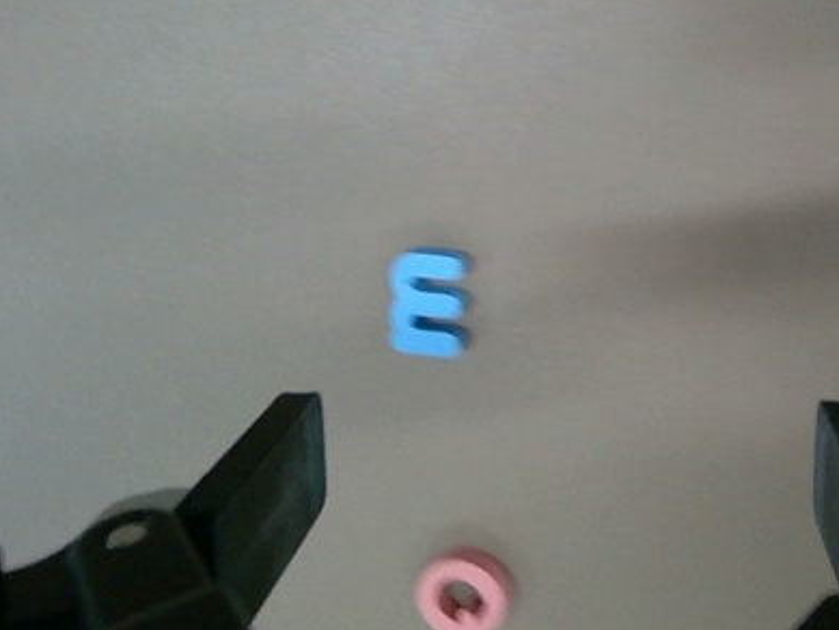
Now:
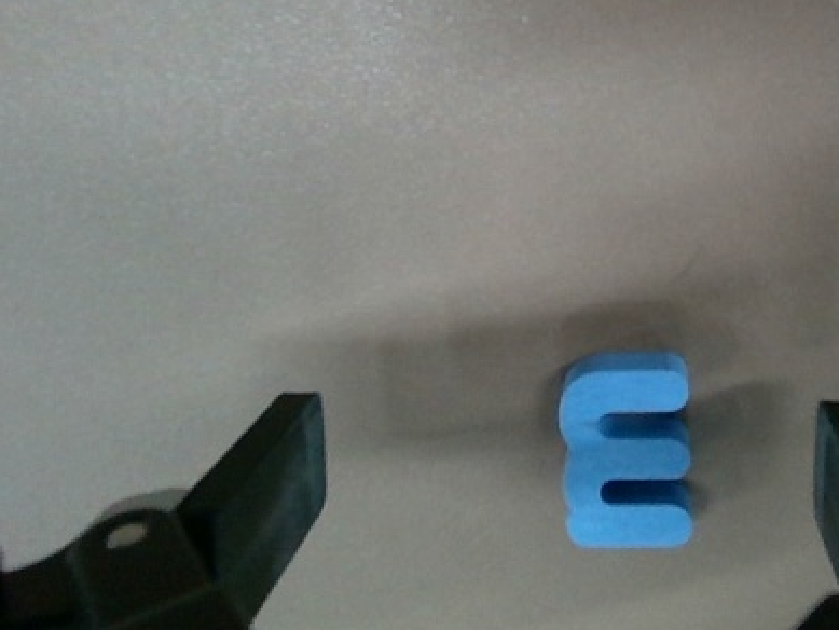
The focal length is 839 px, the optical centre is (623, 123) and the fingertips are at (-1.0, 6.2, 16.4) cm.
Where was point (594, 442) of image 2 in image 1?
[408, 292]
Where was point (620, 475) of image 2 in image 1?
[421, 313]
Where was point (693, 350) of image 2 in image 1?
[469, 249]
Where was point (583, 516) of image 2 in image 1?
[399, 333]
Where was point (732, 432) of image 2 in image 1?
[488, 299]
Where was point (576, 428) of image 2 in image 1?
[398, 283]
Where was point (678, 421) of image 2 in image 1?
[456, 287]
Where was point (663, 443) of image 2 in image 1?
[447, 298]
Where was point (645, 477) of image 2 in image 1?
[435, 316]
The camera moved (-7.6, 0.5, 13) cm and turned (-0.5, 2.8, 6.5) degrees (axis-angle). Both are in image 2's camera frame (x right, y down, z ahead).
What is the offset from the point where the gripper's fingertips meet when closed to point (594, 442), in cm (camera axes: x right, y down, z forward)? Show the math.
Same point in image 1: (408, 292)
Lens distortion: small
Without the rotation = (408, 292) rotated by (0.5, -2.8, -6.5) degrees = (385, 312)
Disparity in x = 385 − 594 = -209 px
Pixels from centre = 385 − 623 = -238 px
Depth = (focal length × move right − pixels from centre × move ahead) / disparity = (839 × (-7.6) − (-238) × 13) / (-209) = (-6376.4 − (-3094)) / (-209) = -3282.4 / (-209) = 15.7 cm
Right of the camera = (x − centre x) × depth / focal length = (594 − 623) × 15.7 / 839 = -0.5 cm
Down from the camera = (y − centre y) × depth / focal length = (442 − 123) × 15.7 / 839 = 6.0 cm
Offset = (right, down, depth) − fingertips = (-0.5, 6.0, 15.7) − (-1.0, 6.2, 16.4) = (0.5, -0.2, -0.7) cm
Is that point where the fingertips would close? yes
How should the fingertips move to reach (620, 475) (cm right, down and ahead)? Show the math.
Same point in image 1: (421, 313)
Lens distortion: small
Without the rotation = (421, 313) rotated by (0.5, -2.8, -6.5) degrees = (400, 332)
Disparity in x = 400 − 620 = -220 px
Pixels from centre = 400 − 623 = -223 px
Depth = (focal length × move right − pixels from centre × move ahead) / disparity = (839 × (-7.6) − (-223) × 13) / (-220) = (-6376.4 − (-2899)) / (-220) = -3477.4 / (-220) = 15.8 cm
Right of the camera = (x − centre x) × depth / focal length = (620 − 623) × 15.8 / 839 = -0.1 cm
Down from the camera = (y − centre y) × depth / focal length = (475 − 123) × 15.8 / 839 = 6.6 cm
Offset = (right, down, depth) − fingertips = (-0.1, 6.6, 15.8) − (-1.0, 6.2, 16.4) = (0.9, 0.4, -0.6) cm
Is that point where the fingertips would close? yes
